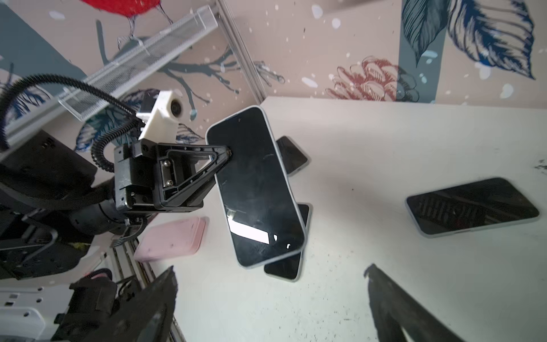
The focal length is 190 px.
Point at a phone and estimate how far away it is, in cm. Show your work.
Pixel: (265, 220)
Edge pixels: (229, 116), (276, 260)
Apparent size = sqrt((276 - 229)**2 + (260 - 116)**2) = 151 px
Physical size ~ 14.8 cm
Depth = focal length * physical size / apparent size = 190 * 14.8 / 151 = 18.6 cm
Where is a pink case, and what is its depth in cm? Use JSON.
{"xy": [171, 239], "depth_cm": 50.5}
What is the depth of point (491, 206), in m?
0.299
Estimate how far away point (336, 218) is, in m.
0.395
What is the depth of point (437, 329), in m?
0.061
